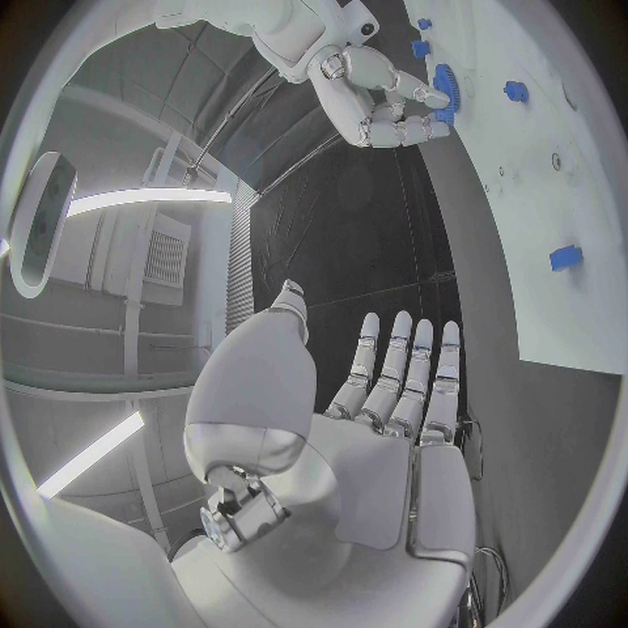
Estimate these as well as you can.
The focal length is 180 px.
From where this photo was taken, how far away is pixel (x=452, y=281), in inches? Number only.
22.5
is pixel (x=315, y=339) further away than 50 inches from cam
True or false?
false
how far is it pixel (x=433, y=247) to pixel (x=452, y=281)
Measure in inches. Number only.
5.3
